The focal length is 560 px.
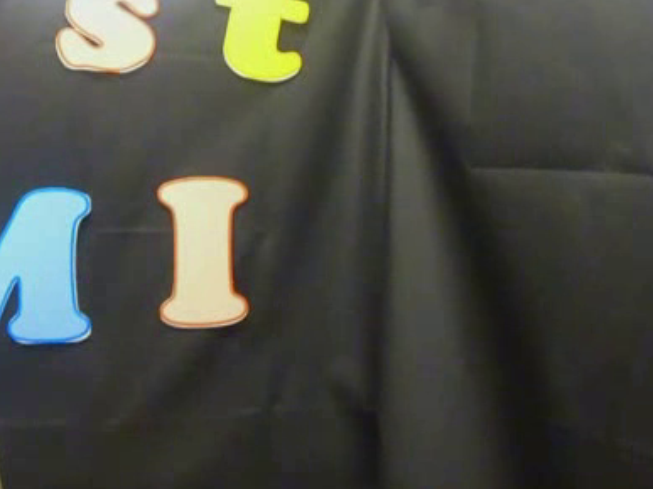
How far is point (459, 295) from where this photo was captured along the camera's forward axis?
2.710 ft

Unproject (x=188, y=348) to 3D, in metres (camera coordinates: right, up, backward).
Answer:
(-0.231, -0.195, -0.867)

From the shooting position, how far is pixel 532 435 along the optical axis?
26.71 inches

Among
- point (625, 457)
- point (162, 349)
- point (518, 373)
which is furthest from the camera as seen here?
point (162, 349)

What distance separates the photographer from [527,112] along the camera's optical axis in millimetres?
748

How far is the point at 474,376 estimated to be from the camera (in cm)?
77.3

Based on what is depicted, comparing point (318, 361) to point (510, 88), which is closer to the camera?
point (510, 88)

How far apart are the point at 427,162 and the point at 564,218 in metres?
0.317

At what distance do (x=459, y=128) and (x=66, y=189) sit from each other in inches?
25.53

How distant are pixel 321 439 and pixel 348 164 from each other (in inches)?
23.26

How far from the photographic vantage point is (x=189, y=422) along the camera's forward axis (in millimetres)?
848

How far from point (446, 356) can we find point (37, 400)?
2.147ft

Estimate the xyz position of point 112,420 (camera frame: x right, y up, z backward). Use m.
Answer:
(-0.350, -0.321, -0.788)

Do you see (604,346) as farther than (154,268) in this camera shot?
No

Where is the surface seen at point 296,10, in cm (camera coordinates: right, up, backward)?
(-5.5, 56.5, -104.9)

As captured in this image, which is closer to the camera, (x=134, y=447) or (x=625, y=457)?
(x=625, y=457)

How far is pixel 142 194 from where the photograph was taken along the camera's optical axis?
2.825 ft

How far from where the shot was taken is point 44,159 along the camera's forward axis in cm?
78.7

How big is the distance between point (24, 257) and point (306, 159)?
0.540 meters

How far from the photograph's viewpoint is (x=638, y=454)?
537 millimetres

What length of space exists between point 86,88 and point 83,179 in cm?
18.8

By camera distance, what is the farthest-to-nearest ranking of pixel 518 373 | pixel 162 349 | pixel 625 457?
pixel 162 349 → pixel 518 373 → pixel 625 457

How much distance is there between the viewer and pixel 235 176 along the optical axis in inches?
37.23
